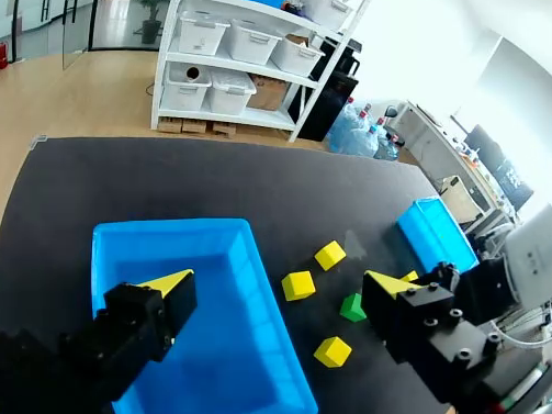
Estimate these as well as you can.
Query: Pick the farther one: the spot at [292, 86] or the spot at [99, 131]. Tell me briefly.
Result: I think the spot at [292, 86].
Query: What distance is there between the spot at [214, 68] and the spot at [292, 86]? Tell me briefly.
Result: It comes to 748 mm.
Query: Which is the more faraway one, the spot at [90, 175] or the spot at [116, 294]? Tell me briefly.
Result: the spot at [90, 175]
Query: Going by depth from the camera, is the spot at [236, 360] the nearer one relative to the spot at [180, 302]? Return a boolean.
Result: false
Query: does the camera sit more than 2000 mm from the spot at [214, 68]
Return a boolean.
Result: false
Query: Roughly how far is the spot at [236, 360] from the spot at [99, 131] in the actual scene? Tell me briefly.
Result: Around 1644 mm, point to point.
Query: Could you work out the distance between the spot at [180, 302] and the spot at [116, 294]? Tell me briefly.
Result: Straight line: 31 mm.
